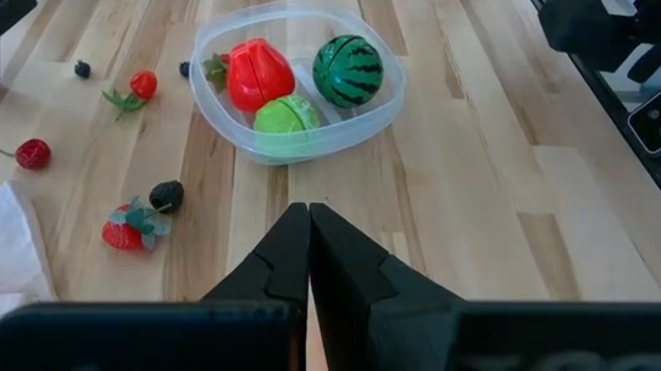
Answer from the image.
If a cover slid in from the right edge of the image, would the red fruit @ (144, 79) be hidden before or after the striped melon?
After.
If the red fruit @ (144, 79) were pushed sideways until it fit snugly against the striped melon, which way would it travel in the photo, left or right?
Right.
